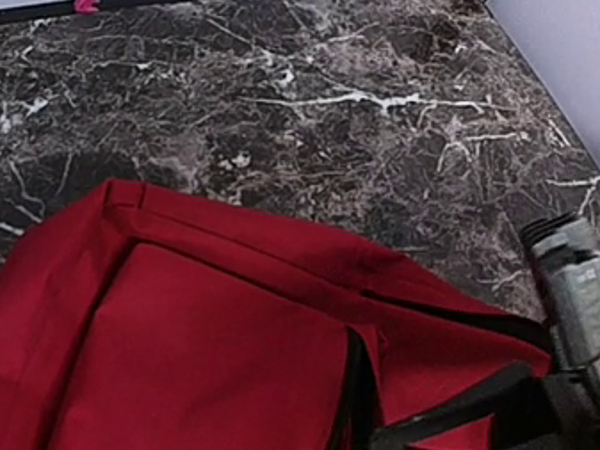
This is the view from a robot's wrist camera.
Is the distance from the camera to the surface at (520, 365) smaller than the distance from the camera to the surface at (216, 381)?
yes
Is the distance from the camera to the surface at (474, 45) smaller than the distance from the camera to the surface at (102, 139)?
no
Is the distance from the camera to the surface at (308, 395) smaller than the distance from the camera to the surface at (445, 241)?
yes
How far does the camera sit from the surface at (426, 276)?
17.3in
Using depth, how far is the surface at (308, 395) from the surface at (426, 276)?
5.9in
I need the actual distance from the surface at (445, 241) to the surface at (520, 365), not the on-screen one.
10.0in
